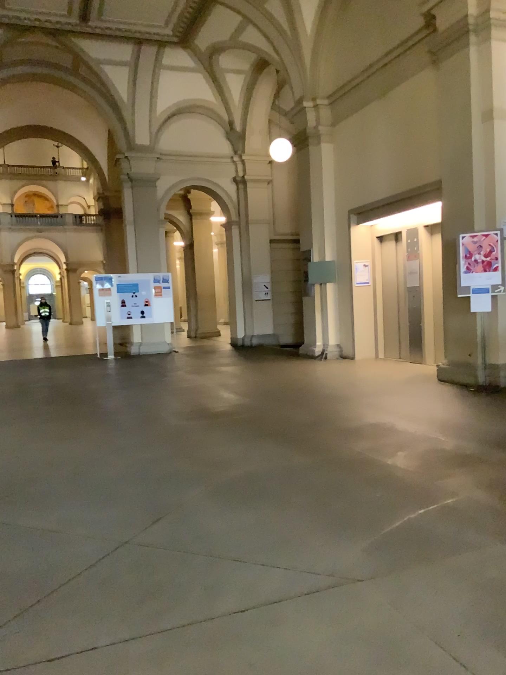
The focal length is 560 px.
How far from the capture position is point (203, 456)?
4137 millimetres

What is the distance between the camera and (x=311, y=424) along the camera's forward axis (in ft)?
16.2

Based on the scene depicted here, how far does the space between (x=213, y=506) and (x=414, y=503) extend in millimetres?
1086

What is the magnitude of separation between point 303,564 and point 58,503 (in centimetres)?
160

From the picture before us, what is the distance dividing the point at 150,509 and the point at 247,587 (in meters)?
1.06

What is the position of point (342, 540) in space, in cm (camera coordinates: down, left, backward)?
(97, -42, -259)

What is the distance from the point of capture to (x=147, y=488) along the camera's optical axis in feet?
11.4

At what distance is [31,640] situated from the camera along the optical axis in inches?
75.5

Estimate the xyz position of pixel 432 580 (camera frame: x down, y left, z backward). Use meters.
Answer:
(0.98, -0.71, -2.19)

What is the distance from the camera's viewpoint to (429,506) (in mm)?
2932

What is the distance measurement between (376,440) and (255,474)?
115 cm

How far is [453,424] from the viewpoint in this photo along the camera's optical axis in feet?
15.2

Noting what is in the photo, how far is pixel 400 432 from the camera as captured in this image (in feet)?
14.8

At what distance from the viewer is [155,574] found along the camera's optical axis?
2.34 meters

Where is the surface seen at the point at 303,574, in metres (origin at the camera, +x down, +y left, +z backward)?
(1.00, -0.21, -2.29)

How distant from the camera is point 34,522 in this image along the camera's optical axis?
2.98m
